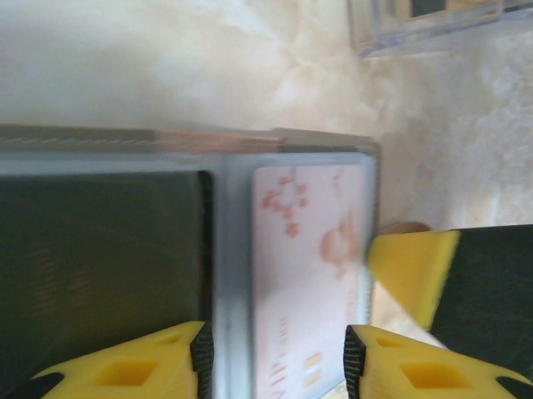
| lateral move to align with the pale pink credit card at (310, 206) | Right 1.0cm |
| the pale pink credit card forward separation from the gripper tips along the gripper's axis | 3.7cm |
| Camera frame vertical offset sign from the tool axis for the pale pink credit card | Up |
